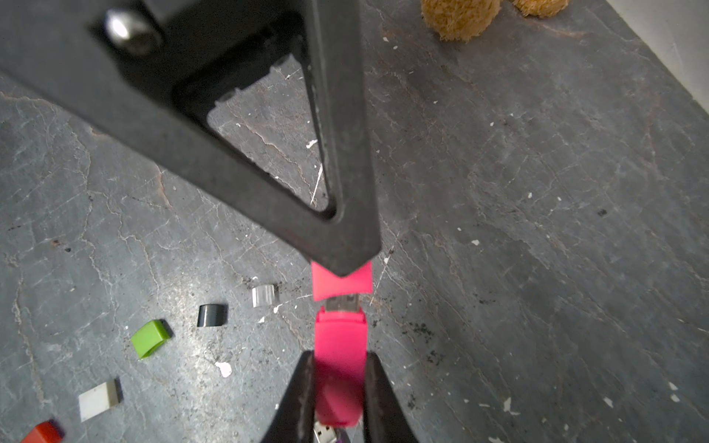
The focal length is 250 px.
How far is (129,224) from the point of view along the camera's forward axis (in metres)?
0.203

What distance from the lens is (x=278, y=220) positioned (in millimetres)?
60

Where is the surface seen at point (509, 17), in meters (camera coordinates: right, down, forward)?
(0.189, -0.215, 0.280)

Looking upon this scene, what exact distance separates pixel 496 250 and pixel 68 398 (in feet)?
1.095

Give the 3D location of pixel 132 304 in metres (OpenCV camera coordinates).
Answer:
(-0.159, 0.058, 0.188)

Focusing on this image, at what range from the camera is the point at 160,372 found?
177 mm

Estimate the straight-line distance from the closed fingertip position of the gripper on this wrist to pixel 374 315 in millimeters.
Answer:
102

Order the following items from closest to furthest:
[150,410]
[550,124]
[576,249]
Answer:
1. [150,410]
2. [576,249]
3. [550,124]

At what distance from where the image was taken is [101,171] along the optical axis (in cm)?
21.4

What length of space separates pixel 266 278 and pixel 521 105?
0.944 feet

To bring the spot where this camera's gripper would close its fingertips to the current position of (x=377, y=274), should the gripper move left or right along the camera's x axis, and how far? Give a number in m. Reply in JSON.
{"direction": "right", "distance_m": 0.028}

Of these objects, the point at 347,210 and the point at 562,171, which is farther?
the point at 562,171

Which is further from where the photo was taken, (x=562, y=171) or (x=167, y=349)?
(x=562, y=171)

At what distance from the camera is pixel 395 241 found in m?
0.209

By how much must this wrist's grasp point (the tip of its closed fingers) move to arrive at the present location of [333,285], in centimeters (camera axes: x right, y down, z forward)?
(-0.3, -3.3, -2.1)

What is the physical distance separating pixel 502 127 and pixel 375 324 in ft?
0.697

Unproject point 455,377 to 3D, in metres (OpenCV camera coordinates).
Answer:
(0.084, 0.107, 0.184)

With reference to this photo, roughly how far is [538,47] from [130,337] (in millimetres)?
458

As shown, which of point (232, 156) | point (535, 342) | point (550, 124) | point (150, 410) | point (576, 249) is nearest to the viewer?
point (232, 156)

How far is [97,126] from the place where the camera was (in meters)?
0.046

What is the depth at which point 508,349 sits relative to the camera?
19.1 cm

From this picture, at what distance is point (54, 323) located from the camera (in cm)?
18.2

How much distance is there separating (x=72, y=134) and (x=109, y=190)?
2.62 inches

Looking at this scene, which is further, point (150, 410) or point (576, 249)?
point (576, 249)

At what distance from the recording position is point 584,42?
27.5 centimetres

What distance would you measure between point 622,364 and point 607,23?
0.338m

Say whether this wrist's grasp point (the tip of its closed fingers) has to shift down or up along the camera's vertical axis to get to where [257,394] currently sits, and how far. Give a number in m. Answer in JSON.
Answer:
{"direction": "down", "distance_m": 0.063}
